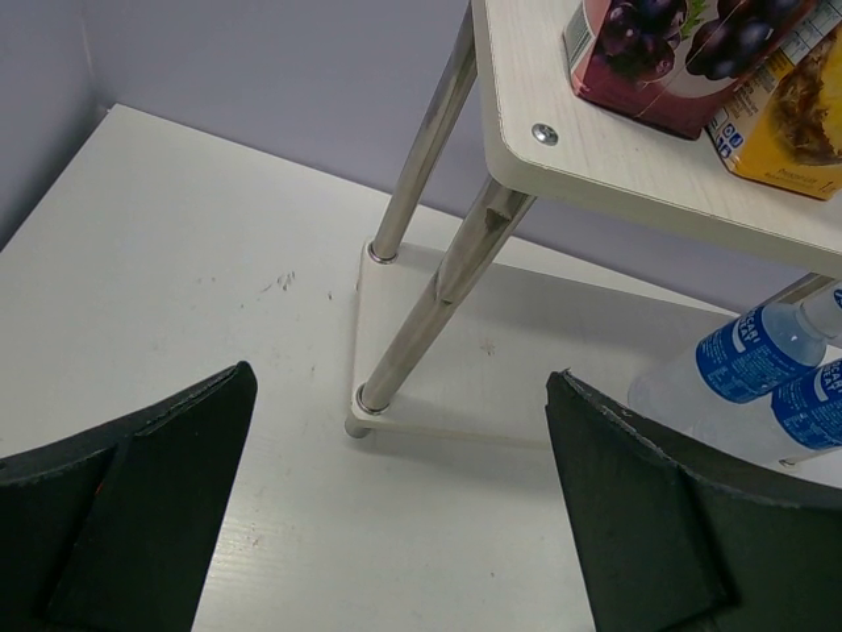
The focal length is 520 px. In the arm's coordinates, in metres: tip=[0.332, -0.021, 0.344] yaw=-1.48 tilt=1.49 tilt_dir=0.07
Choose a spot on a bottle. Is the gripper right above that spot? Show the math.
Bottle: at (776, 342)
Where the gripper would land: (275, 562)
Gap right in the image ≈ 0.324 m
Gap up in the image ≈ 0.140 m
Image right, in the arm's axes = (cos(yaw), sin(yaw)) = (cos(-1.48), sin(-1.48)) = (0.091, -0.996)
Image up, in the arm's axes = (-sin(yaw), cos(yaw)) = (0.996, 0.091)
Move = gap right × image right + gap up × image up = 0.324 × (0.091, -0.996) + 0.140 × (0.996, 0.091) = (0.169, -0.310) m
Goal = tip + move = (0.332, -0.021) + (0.169, -0.310) = (0.501, -0.331) m
Length of the move = √(0.169² + (-0.310)²) = 0.353 m
Lined up (within 0.02 m)? 0.353 ≥ 0.02, so no
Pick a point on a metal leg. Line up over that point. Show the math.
Metal leg: at (457, 79)
Where the gripper would land: (275, 562)
Gap right in the image ≈ 0.046 m
Gap up in the image ≈ 0.267 m
Image right, in the arm's axes = (cos(yaw), sin(yaw)) = (cos(-1.48), sin(-1.48)) = (0.091, -0.996)
Image up, in the arm's axes = (-sin(yaw), cos(yaw)) = (0.996, 0.091)
Move = gap right × image right + gap up × image up = 0.046 × (0.091, -0.996) + 0.267 × (0.996, 0.091) = (0.270, -0.022) m
Goal = tip + move = (0.332, -0.021) + (0.270, -0.022) = (0.602, -0.043) m
Length of the move = √(0.270² + (-0.022)²) = 0.271 m
Lined up before moving (within 0.02 m)? 0.271 ≥ 0.02, so no
